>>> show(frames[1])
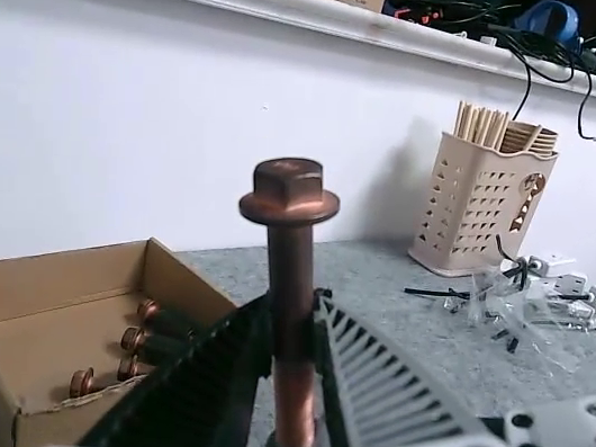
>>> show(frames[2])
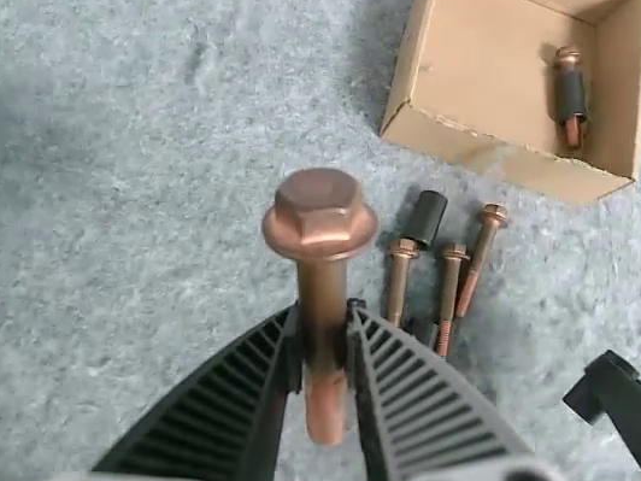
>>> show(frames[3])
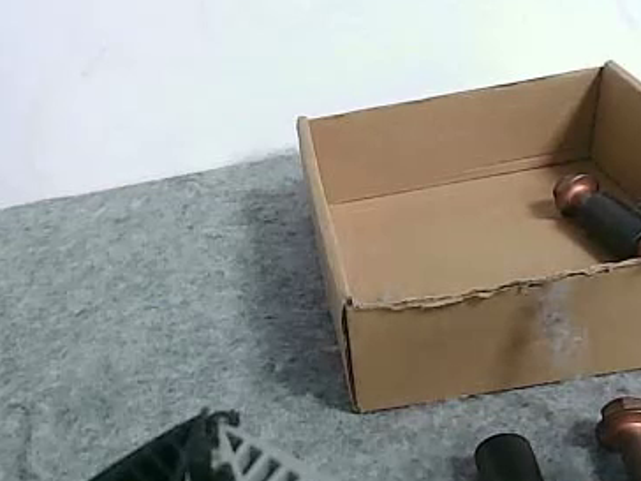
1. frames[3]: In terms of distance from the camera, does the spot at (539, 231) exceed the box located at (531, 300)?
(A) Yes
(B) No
(A) Yes
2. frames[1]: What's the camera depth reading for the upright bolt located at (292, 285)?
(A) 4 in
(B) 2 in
(A) 4 in
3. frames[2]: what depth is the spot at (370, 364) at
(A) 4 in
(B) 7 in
(A) 4 in
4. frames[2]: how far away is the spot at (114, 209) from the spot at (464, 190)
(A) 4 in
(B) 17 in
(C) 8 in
(C) 8 in
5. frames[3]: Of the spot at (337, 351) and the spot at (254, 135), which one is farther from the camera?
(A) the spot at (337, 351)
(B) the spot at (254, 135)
(B) the spot at (254, 135)
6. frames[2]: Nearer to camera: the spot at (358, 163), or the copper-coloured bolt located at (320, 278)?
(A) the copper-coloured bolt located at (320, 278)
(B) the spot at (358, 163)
(A) the copper-coloured bolt located at (320, 278)
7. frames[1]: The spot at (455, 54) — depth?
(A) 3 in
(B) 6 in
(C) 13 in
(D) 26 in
(D) 26 in
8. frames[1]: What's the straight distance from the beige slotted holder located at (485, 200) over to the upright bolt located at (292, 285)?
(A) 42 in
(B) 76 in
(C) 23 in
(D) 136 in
(C) 23 in
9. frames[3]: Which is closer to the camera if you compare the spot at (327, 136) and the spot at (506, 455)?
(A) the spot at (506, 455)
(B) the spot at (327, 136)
(A) the spot at (506, 455)
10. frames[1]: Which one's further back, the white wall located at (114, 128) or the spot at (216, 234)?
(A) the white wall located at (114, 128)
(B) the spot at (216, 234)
(B) the spot at (216, 234)
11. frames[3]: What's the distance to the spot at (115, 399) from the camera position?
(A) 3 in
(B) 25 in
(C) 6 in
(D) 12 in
(D) 12 in
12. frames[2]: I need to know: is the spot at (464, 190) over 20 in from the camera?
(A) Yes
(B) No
(B) No
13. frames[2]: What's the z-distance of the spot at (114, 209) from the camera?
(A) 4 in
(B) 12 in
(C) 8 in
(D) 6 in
(B) 12 in
